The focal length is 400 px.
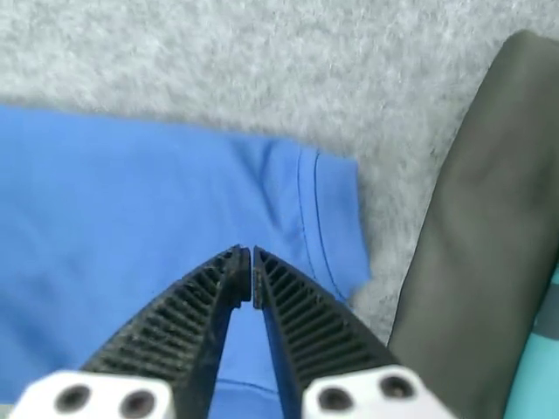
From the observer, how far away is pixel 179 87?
175 mm

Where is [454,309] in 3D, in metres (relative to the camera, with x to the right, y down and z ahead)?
(0.078, 0.045, 0.172)

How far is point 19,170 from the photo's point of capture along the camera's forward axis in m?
0.187

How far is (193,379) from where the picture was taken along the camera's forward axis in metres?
0.084

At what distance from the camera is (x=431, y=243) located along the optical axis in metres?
0.179

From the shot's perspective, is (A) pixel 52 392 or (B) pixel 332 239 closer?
(A) pixel 52 392

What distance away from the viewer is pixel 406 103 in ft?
0.571

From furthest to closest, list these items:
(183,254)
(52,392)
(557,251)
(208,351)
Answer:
(183,254), (557,251), (208,351), (52,392)

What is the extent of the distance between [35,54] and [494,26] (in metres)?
0.197

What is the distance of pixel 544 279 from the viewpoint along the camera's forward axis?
161 mm

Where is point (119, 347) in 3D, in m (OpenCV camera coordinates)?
(-0.034, 0.031, 0.087)

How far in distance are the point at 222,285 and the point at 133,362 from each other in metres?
0.033

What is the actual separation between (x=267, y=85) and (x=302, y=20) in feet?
0.098

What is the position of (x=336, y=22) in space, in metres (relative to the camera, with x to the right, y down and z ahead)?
(0.026, -0.077, 0.167)

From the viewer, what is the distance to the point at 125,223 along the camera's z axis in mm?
191

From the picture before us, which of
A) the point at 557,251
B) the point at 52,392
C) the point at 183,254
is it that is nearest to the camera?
the point at 52,392

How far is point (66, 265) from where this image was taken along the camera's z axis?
0.649 feet

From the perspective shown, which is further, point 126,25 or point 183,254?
point 183,254

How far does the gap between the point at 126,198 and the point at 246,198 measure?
57mm

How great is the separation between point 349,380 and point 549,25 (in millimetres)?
173

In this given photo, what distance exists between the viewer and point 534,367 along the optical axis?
152 millimetres

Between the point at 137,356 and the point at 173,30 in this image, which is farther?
the point at 173,30

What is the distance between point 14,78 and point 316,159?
0.140 meters
